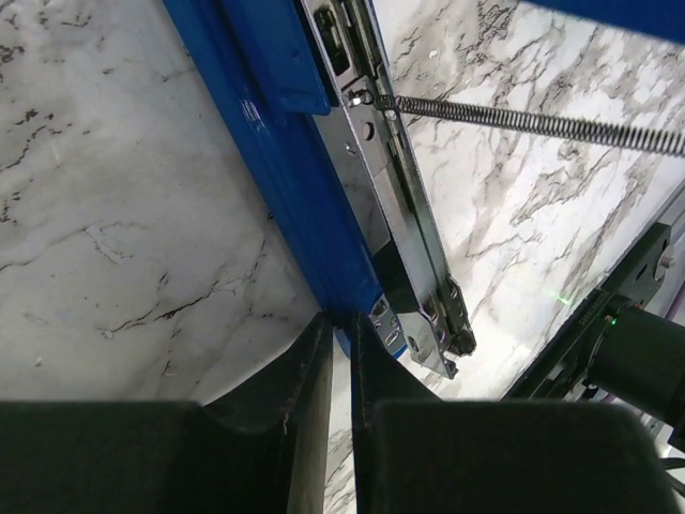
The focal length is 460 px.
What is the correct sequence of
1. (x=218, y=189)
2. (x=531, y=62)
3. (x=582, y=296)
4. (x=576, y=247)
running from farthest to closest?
1. (x=582, y=296)
2. (x=576, y=247)
3. (x=531, y=62)
4. (x=218, y=189)

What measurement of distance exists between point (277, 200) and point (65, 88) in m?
0.051

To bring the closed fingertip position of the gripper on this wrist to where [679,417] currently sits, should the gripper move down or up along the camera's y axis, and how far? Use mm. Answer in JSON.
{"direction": "down", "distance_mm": 73}

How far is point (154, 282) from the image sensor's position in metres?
0.116

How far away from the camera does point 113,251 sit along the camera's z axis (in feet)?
0.355

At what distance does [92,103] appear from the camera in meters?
0.095

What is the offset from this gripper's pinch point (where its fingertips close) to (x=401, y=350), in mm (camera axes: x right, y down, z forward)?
(21, 12, 11)

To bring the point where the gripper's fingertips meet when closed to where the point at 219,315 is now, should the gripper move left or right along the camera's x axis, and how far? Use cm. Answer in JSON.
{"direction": "left", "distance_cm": 3.4}

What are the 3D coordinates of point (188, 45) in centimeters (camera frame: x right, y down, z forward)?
(-3.3, -4.5, 10.1)

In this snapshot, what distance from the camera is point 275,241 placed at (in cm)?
13.4

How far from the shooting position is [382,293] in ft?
0.468

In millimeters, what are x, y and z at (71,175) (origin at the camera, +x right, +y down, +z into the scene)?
(-56, -17, 98)

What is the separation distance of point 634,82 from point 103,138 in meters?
0.255

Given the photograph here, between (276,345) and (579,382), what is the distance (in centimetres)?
25.6

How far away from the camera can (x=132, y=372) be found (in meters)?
0.121

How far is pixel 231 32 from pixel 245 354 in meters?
0.088

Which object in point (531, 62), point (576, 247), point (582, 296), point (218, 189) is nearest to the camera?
point (218, 189)

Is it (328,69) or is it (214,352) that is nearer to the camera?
(328,69)

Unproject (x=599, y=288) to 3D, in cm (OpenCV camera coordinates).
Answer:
(17.9, 2.2, 31.2)

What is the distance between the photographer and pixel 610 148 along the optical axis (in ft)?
0.805

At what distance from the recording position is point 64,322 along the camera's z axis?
0.107 m

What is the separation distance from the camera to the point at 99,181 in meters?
0.101

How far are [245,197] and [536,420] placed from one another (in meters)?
0.103

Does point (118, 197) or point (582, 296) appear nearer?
point (118, 197)

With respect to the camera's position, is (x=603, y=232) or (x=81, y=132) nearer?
(x=81, y=132)

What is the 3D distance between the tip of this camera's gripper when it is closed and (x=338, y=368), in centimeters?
2.7

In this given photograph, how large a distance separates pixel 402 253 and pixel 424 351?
4.2 cm
